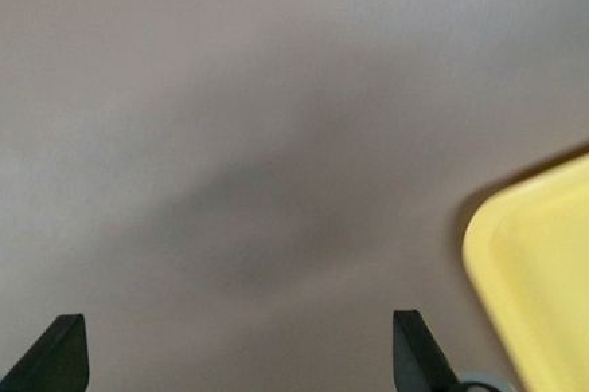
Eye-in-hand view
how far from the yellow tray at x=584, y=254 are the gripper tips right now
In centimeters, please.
about 25.3 centimeters

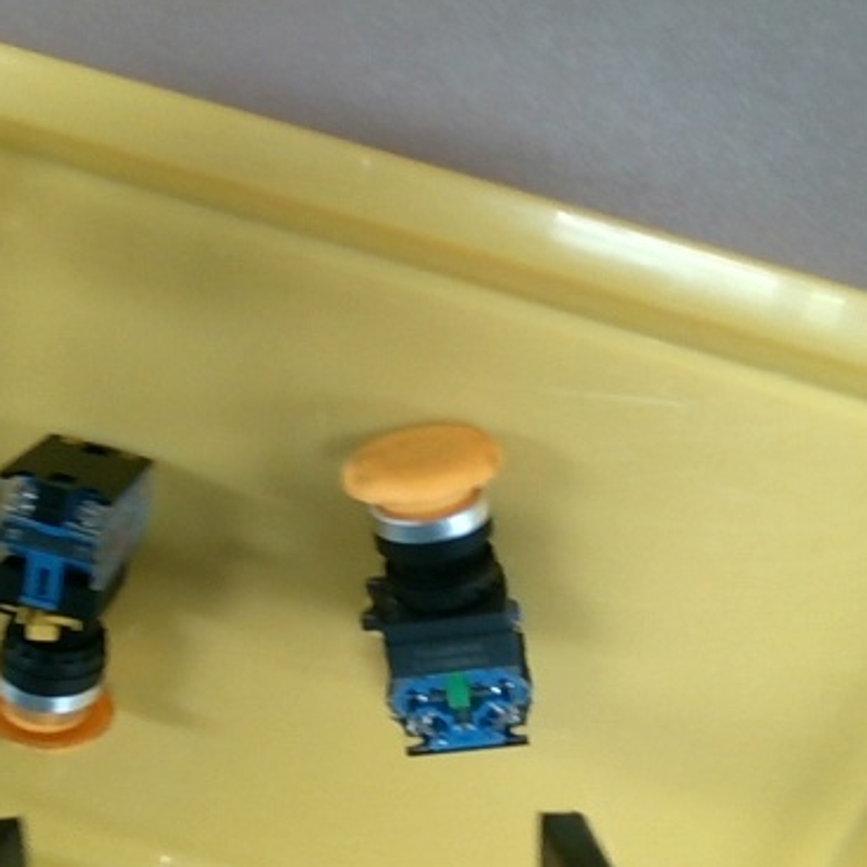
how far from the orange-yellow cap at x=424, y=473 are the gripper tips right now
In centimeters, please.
about 8.4 centimeters

